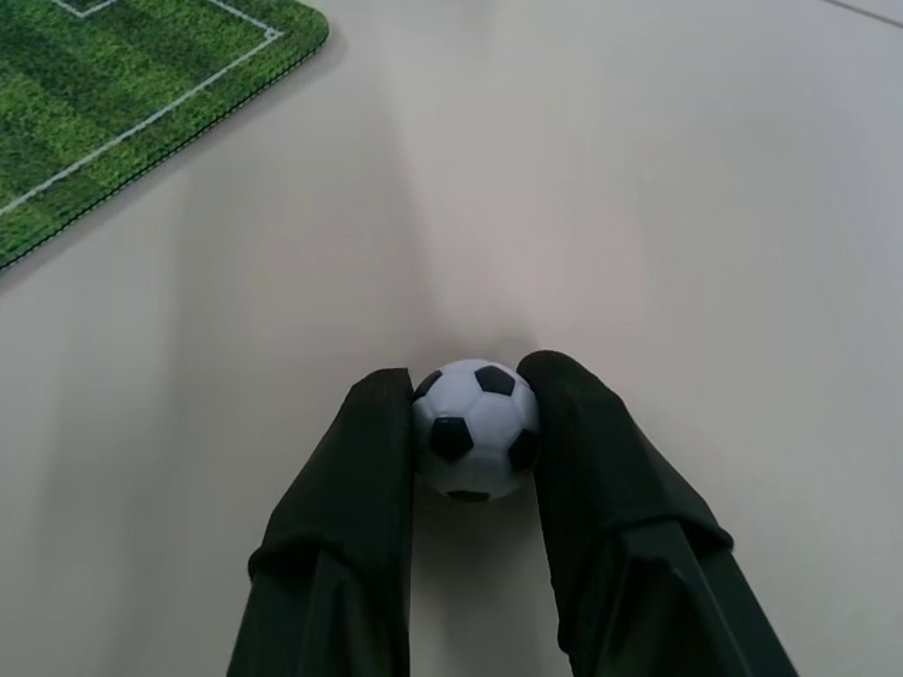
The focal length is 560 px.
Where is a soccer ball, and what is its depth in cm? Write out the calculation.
Position in the image: (476, 428)
Endpoints: (475, 360), (475, 499)
Size in pixels = 499 - 360 = 139 px
Actual size ~ 2.1 cm
Depth = focal length * actual size / size in pixels = 560 * 2.1 / 139 = 8.5 cm
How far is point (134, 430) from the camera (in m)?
0.105
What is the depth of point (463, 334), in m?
0.117
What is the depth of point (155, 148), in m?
0.131
